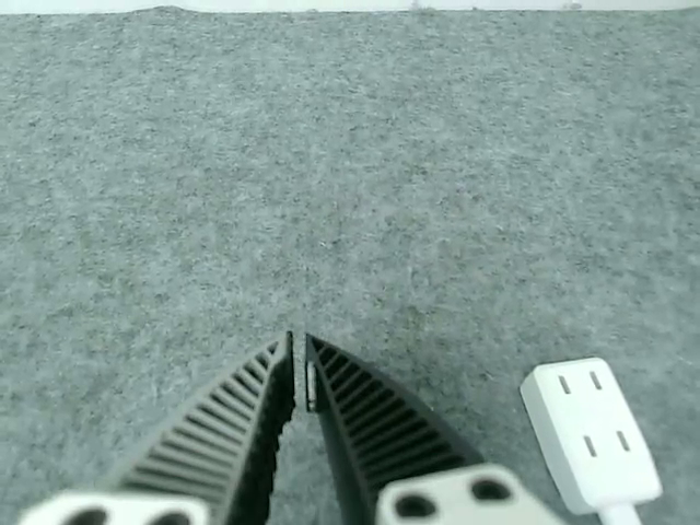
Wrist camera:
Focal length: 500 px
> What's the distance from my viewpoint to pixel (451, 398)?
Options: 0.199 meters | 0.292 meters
0.199 meters
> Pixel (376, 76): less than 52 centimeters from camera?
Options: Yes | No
Yes
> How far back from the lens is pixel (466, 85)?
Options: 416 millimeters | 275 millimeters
275 millimeters
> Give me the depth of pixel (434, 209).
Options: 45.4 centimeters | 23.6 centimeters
23.6 centimeters
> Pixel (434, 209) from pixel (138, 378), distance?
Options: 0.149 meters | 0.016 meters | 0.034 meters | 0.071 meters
0.149 meters
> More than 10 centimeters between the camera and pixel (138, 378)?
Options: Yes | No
Yes
